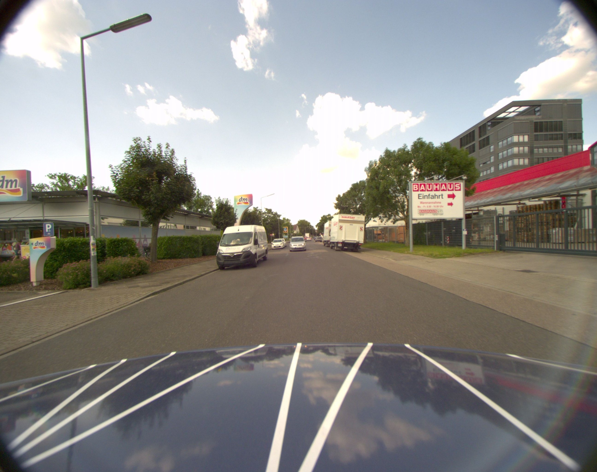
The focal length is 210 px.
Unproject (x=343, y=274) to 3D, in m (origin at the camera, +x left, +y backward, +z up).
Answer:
(-1.86, -8.93, -1.55)

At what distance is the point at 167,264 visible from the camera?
13196 millimetres

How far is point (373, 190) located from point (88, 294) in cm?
2130

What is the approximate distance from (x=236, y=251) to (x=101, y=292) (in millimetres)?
5209

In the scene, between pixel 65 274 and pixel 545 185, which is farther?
pixel 545 185

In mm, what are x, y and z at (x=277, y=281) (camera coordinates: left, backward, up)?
(849, -8013, -1643)

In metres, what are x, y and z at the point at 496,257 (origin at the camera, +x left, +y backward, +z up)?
(-11.61, -12.41, -1.12)

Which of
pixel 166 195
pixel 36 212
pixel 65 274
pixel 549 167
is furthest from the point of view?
pixel 549 167

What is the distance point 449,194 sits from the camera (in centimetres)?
1617

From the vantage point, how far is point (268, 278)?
873 cm

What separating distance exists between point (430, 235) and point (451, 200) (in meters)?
8.03

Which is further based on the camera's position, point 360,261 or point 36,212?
point 36,212

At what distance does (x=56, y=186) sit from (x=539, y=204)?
78186 mm

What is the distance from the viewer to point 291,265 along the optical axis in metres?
12.4

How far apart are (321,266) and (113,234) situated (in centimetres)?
1656

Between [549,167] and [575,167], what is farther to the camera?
[549,167]

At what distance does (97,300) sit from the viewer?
6179mm

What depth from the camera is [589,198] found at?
2021 cm

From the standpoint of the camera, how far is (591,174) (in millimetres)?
18480

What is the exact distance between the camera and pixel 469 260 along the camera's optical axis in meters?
11.8

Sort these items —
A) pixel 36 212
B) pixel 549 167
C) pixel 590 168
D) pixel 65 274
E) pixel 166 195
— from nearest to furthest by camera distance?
pixel 65 274, pixel 166 195, pixel 36 212, pixel 590 168, pixel 549 167

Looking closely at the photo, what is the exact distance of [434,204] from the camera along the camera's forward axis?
53.1ft

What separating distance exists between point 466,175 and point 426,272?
12.3 meters
